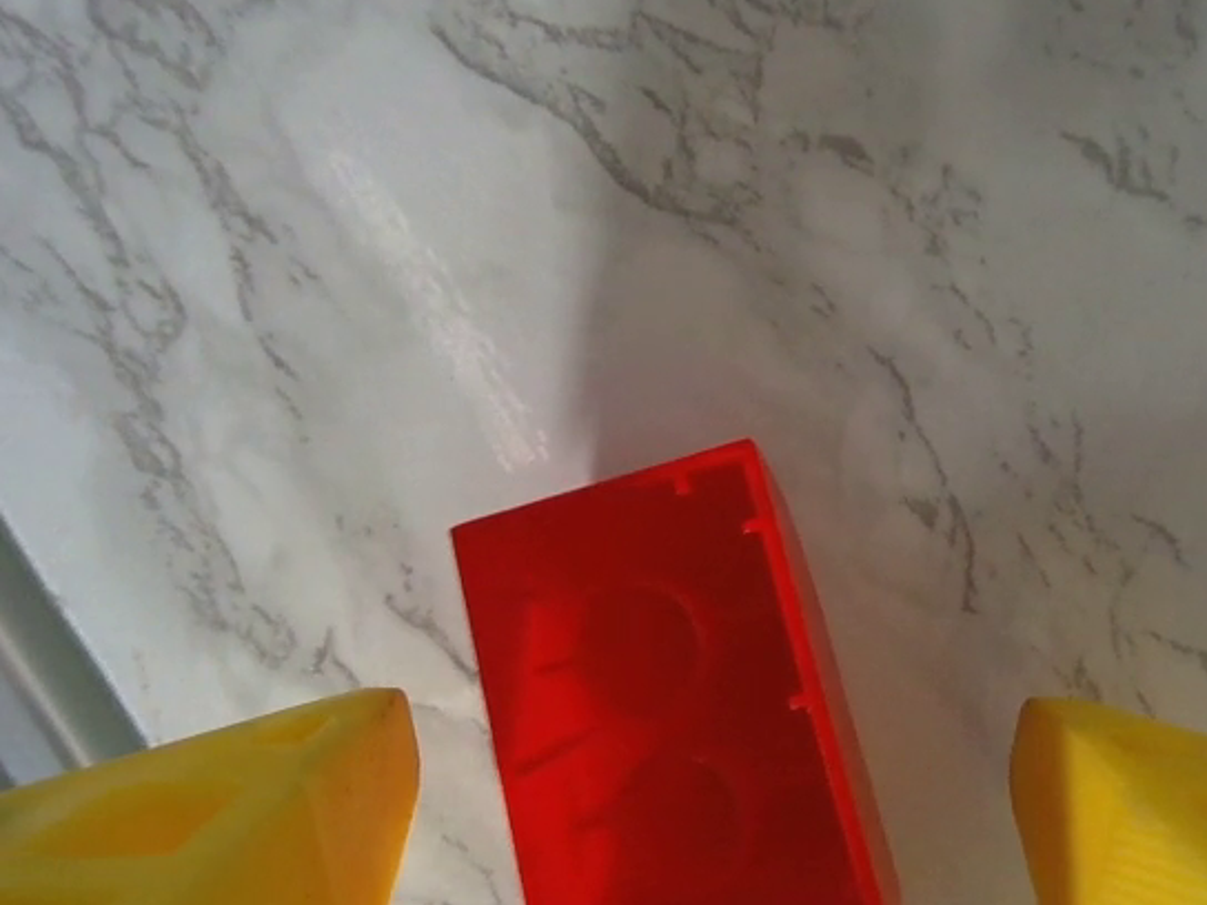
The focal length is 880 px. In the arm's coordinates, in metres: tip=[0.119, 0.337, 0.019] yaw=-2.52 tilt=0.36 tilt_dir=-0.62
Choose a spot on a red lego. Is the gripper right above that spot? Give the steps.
Red lego: at (646, 684)
Going straight down, the gripper lands at: (715, 739)
Error right in the picture ≈ -0.004 m
Error up in the picture ≈ 0.012 m
Picture right, in the arm's axes = (cos(yaw), sin(yaw)) = (cos(-2.52), sin(-2.52)) = (-0.813, -0.582)
Picture up, in the arm's axes = (-sin(yaw), cos(yaw)) = (0.582, -0.813)
Move = error right · picture right + error up · picture up = -0.004 · (-0.813, -0.582) + 0.012 · (0.582, -0.813) = (0.010, -0.007) m
New position = tip + move = (0.119, 0.337) + (0.010, -0.007) = (0.129, 0.330) m
Distance to move = √(0.010² + (-0.007)²) = 0.012 m
Lined up (within 0.02 m)? 0.012 < 0.02, so yes
